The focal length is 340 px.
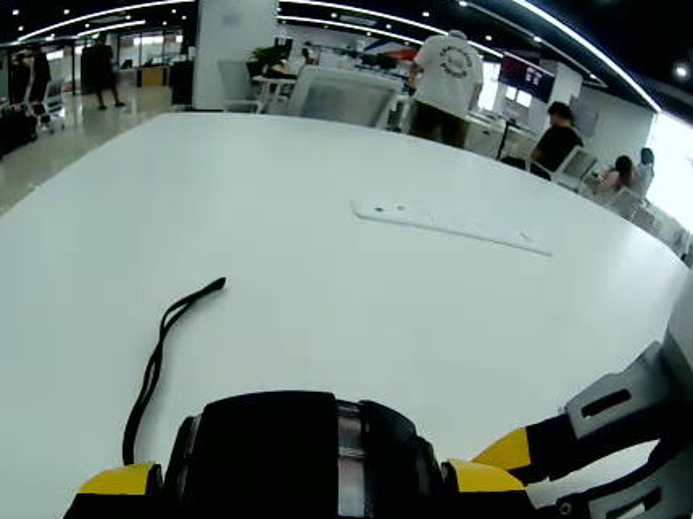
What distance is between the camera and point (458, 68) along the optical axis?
2.38 metres

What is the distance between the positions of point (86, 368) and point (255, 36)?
18.761ft

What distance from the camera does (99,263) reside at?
0.23 m

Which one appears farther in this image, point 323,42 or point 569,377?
point 323,42

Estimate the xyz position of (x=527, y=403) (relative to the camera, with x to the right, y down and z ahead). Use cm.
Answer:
(12.7, 9.4, 19.6)

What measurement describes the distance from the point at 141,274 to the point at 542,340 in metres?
0.33

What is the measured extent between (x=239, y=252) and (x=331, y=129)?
58.8cm

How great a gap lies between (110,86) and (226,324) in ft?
20.39

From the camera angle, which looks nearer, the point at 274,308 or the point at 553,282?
the point at 274,308

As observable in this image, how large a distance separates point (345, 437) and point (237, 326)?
150mm

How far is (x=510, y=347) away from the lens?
24.1 cm

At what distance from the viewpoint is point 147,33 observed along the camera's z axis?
4273 millimetres

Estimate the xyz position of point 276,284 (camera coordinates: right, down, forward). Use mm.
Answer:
(-52, 18, 249)

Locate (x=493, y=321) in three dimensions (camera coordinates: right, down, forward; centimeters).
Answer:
(12.4, 4.9, 26.6)

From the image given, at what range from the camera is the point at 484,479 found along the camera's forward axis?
79 millimetres

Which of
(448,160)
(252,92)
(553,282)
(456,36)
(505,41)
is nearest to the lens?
(553,282)

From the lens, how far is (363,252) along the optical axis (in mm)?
312

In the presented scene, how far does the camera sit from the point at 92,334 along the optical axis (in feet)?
0.56

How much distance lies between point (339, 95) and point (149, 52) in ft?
18.84

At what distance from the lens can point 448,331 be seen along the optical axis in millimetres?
244

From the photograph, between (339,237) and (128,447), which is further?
(339,237)

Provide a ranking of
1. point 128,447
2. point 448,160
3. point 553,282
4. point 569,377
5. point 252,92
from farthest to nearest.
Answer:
point 252,92 > point 448,160 > point 553,282 > point 569,377 > point 128,447

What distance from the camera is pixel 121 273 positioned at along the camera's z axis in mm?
223
